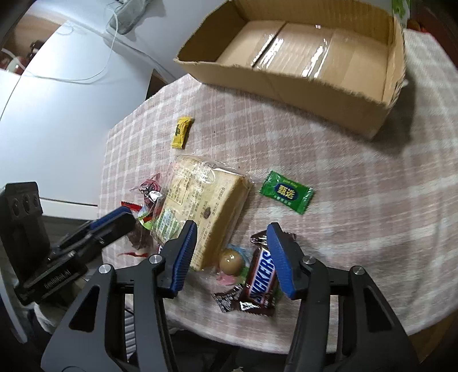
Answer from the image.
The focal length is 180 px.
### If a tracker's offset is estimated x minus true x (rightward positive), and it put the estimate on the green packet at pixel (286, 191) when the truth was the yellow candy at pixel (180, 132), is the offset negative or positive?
positive

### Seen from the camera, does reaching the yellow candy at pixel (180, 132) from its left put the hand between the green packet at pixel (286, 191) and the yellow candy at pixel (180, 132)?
no

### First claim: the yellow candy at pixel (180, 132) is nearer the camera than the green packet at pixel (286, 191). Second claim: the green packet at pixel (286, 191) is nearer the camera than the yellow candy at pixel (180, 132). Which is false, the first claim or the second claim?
the first claim

